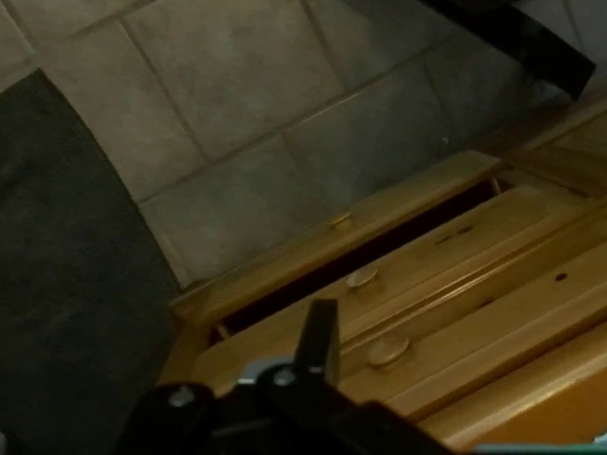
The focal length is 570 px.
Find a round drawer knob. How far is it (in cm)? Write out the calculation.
Pixel: (392, 346)
Edge pixels: (369, 363), (405, 337)
Span in the image = sqrt((405 - 369)^2 + (363 - 337)^2) = 44 px
Physical span: about 4.2 cm
Distance from the camera = focal length * physical span / span in the image = 570 * 4.2 / 44 = 54.4 cm
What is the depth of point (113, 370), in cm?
118.3
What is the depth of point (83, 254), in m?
1.120
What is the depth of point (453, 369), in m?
0.484
